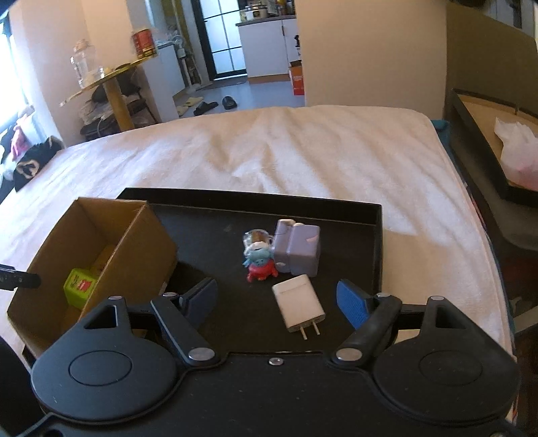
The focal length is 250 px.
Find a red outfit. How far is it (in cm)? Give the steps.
Position in the image: (256, 272)
Endpoints: (248, 274), (275, 267)
Apparent size = √((275 - 248)² + (274 - 267)²) = 28 px
Real size ≈ 3.1 cm
Distance from the camera = focal length · real size / apparent size = 250 · 3.1 / 28 = 27.7 cm
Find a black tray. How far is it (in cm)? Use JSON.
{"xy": [206, 223], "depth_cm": 34.6}
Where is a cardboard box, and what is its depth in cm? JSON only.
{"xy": [294, 70], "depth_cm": 193.2}
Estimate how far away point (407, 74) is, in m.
1.199
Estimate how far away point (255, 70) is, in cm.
251.1
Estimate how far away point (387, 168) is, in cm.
38.7
